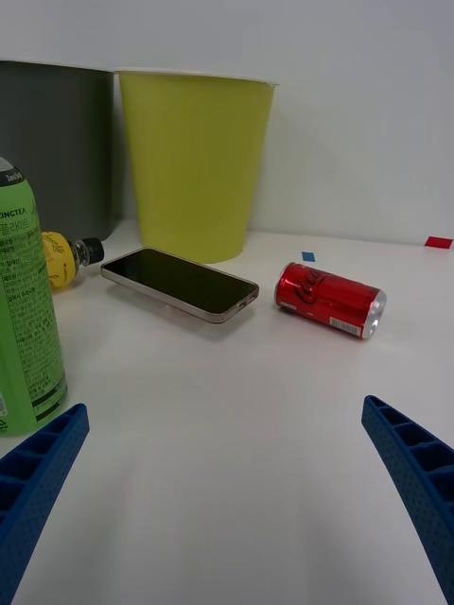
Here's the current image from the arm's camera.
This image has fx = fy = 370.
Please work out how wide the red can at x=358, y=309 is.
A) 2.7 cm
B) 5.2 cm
B
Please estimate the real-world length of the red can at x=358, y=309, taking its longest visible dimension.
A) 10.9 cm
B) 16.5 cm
A
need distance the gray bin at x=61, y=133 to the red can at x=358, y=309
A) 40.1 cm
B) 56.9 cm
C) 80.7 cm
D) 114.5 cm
A
